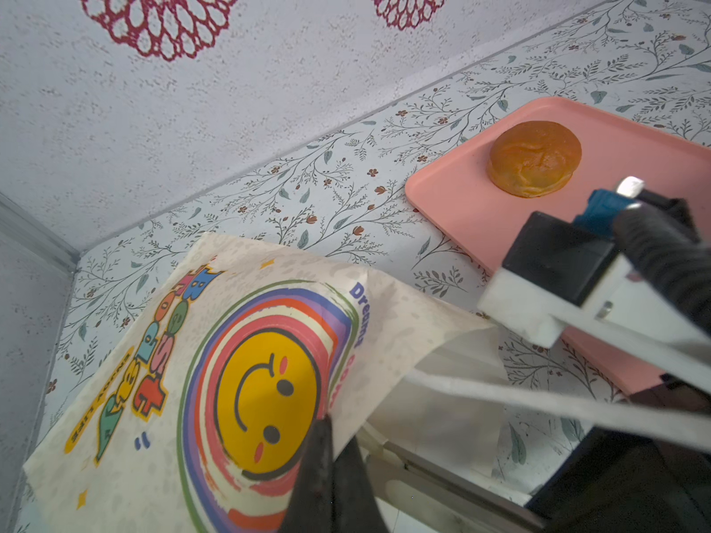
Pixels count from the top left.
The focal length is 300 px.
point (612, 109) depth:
0.432 m
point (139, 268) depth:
0.436 m
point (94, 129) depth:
0.417 m
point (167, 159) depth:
0.488 m
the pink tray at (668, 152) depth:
0.370 m
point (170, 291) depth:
0.211 m
